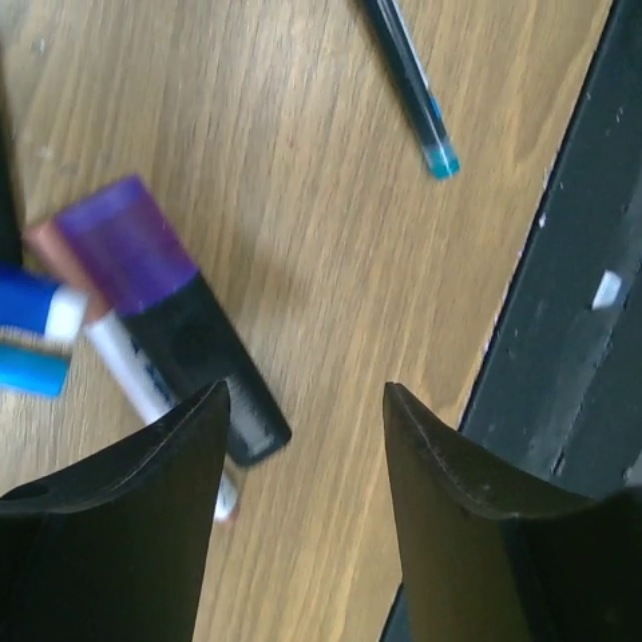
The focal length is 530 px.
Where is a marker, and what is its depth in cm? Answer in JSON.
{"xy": [447, 159], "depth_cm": 17.6}
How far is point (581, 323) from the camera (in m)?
0.238
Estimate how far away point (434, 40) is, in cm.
16.8
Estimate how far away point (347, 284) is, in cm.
18.9
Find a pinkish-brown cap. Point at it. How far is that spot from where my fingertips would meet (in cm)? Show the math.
Where the fingertips would meet: pixel (304, 393), depth ≈ 14.9 cm
Pinkish-brown cap: pixel (43, 237), depth ≈ 14.1 cm
Ahead = object depth - fingertip depth = 14.1 - 14.9 = -0.8 cm
Right of the fingertips ≈ -7.1 cm
Down from the fingertips ≈ -4.3 cm
Straight-line distance = √(ahead² + right² + down²) = √((-0.8)² + (-7.1)² + (-4.3)²) = 8.3 cm
